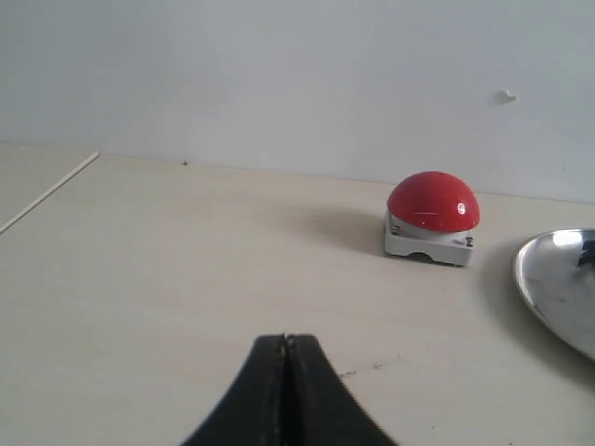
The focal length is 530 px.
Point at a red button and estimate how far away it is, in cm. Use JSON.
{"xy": [432, 200], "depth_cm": 50.9}
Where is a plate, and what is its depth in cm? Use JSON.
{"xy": [576, 293], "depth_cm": 48.9}
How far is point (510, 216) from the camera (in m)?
0.62
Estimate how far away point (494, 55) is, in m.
0.64
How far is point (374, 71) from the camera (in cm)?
67.0
